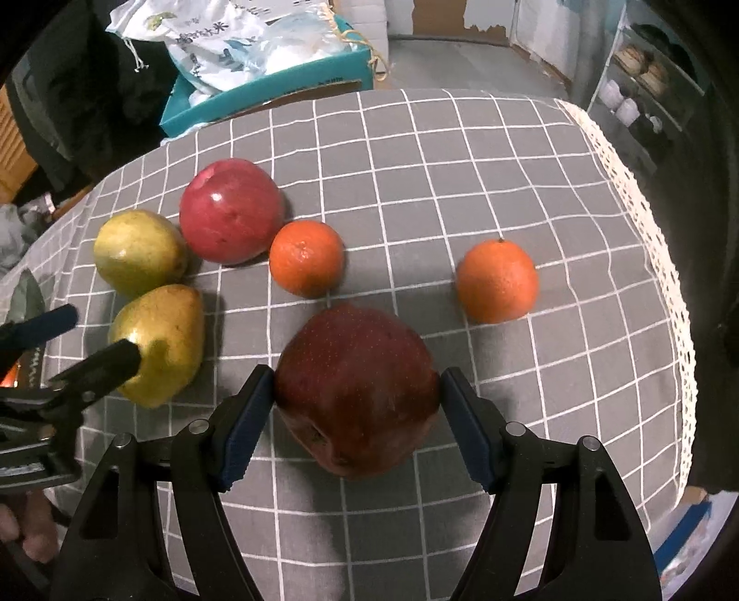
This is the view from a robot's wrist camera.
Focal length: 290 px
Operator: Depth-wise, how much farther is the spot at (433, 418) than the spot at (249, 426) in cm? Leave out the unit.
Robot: 2.3
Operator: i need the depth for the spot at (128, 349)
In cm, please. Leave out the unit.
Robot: 9.6
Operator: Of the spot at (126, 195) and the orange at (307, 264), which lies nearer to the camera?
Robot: orange at (307, 264)
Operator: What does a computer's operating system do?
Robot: It manages the computer's hardware and lets other programs run on it.
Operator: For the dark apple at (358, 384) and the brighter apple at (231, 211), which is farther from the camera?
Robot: brighter apple
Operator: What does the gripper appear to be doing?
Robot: Picking up or placing a fruit
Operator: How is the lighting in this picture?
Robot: The table is fairly evenly lit with soft shadows, while the edges and corners of the picture are dark.
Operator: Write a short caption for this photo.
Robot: A gripper closes around a dark red fruit on a table covered with a grey and white checked cloth.
